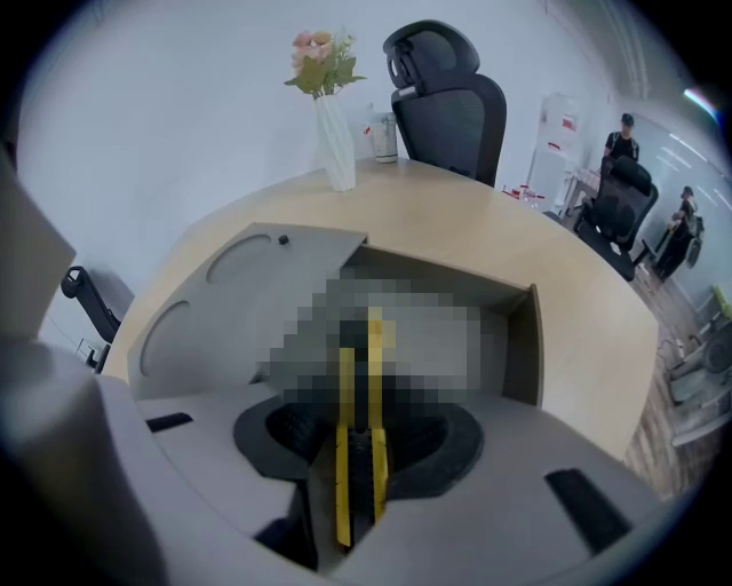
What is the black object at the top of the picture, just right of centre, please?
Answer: A mesh-backed office chair.
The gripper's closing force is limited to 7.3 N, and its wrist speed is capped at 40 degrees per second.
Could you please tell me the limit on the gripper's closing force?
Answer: 7.3 N
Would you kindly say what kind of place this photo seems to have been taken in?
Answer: An office.
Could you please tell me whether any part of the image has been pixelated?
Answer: Yes, an area near the centre.
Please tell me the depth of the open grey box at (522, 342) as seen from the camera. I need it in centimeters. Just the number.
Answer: 8.6
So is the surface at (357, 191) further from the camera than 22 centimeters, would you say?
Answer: yes
